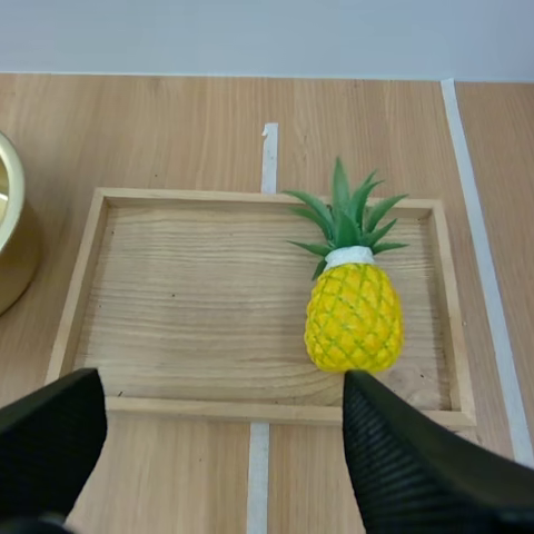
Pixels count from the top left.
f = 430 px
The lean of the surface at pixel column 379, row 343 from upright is 60 deg.
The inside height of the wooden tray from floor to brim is 1.5 cm.
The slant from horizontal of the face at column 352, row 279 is 18 deg.
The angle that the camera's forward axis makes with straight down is 26 deg.
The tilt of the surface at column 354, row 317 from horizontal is 10 deg.
